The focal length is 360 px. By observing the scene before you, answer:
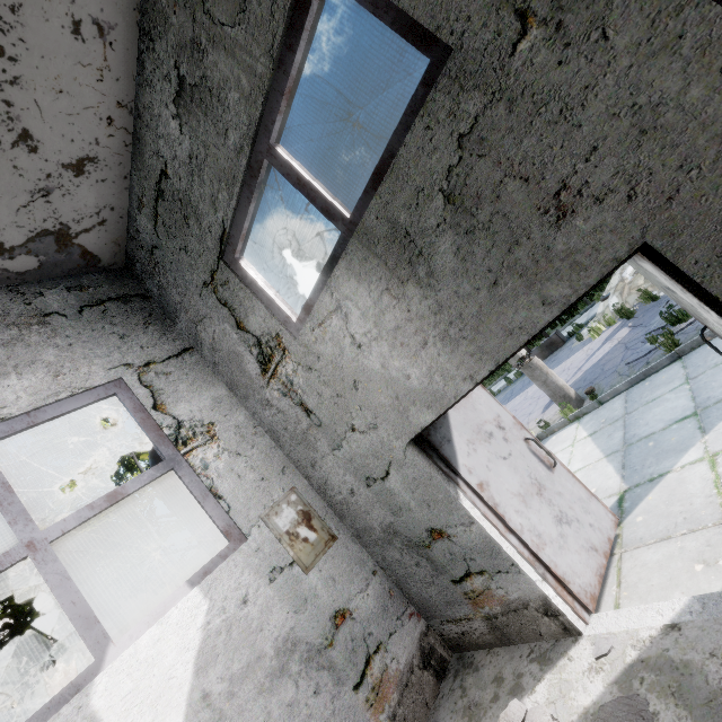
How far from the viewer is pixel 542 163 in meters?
2.11

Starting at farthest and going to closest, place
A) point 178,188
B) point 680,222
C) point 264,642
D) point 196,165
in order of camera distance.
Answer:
1. point 178,188
2. point 196,165
3. point 264,642
4. point 680,222

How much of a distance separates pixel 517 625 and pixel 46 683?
24.6 meters

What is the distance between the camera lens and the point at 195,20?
10.3 feet

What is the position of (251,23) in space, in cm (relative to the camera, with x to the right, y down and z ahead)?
(-87, -267, 285)

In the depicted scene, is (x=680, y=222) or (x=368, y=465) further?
(x=368, y=465)

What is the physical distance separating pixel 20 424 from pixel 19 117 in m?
2.98

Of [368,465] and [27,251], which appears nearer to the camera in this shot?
[368,465]

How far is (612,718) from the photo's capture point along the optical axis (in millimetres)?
2439

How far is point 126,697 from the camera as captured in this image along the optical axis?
288 cm

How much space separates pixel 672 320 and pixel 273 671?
902 cm

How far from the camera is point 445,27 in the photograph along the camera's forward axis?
214 centimetres

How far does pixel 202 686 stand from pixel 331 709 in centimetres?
123

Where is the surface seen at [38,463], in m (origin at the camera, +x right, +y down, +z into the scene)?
(-6.58, 2.08, 7.37)

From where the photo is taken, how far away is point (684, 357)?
19.7ft

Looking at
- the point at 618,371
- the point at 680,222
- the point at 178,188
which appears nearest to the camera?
the point at 680,222

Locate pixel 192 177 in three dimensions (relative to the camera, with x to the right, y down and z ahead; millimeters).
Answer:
(-1823, -1982, 3902)

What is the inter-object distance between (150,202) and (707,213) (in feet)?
17.3

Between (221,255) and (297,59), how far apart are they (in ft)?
6.70

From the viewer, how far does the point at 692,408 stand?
4.71m

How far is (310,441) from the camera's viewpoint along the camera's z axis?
4.39 metres

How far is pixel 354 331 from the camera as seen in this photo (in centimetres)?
337

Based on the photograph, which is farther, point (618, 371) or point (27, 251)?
point (618, 371)
